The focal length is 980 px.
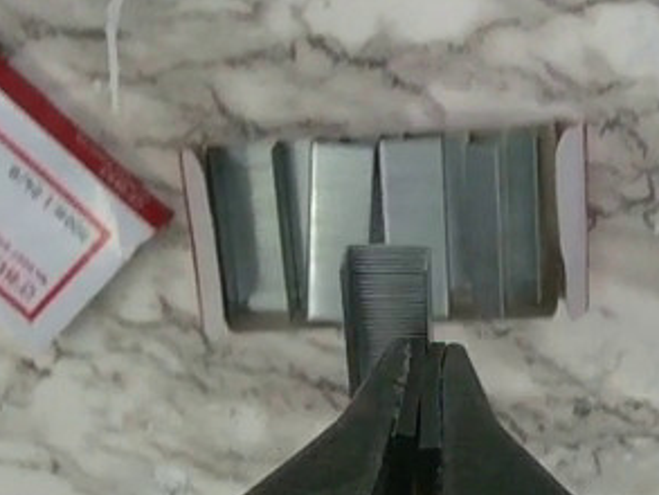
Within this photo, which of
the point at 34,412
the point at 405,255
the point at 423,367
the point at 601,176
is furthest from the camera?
the point at 34,412

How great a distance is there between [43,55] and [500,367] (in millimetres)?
112

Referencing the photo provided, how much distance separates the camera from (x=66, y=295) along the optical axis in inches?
8.05

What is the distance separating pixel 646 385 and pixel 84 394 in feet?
0.403

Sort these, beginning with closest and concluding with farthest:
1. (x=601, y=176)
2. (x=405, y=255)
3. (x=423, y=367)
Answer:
(x=423, y=367)
(x=405, y=255)
(x=601, y=176)

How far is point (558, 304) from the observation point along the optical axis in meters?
0.198

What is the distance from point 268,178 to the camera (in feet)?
0.648

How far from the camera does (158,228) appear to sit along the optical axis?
7.88 inches

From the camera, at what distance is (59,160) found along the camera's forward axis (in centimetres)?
19.7

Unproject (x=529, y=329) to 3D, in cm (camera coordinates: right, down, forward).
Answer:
(4.3, 1.7, 20.3)

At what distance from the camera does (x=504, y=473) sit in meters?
0.091

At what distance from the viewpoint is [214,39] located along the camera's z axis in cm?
19.5

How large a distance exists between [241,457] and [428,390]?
4.44 inches

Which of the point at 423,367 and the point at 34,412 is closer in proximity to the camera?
the point at 423,367

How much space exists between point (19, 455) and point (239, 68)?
4.04 inches

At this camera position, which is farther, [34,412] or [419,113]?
[34,412]

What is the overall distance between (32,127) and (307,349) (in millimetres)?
71

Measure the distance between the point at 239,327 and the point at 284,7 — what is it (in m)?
0.066

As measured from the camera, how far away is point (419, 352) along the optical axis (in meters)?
0.135

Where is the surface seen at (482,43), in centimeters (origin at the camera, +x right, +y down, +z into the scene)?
(3.0, -4.0, 18.7)

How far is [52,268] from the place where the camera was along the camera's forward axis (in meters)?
0.203

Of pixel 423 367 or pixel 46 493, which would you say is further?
pixel 46 493

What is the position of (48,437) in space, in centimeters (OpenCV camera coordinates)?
(-6.1, 4.2, 22.8)
